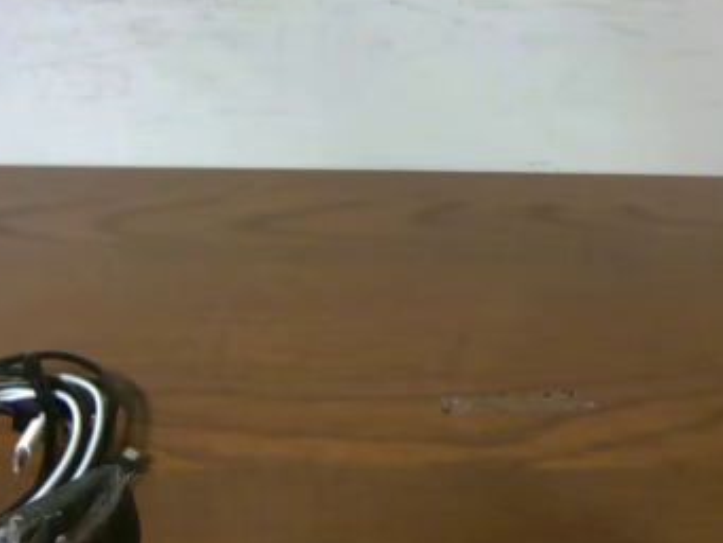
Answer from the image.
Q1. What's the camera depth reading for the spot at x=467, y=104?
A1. About 58.2 cm from the camera.

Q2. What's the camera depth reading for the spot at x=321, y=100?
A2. About 59.4 cm from the camera.

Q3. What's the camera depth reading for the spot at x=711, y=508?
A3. About 28.4 cm from the camera.

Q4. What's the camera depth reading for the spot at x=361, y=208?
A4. About 55.6 cm from the camera.

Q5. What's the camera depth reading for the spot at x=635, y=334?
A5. About 39.7 cm from the camera.

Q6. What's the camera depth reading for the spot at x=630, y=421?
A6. About 33.3 cm from the camera.

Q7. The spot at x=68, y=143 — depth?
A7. 63.8 cm.

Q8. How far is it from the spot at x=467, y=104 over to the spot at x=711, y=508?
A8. I'd say 39.3 cm.

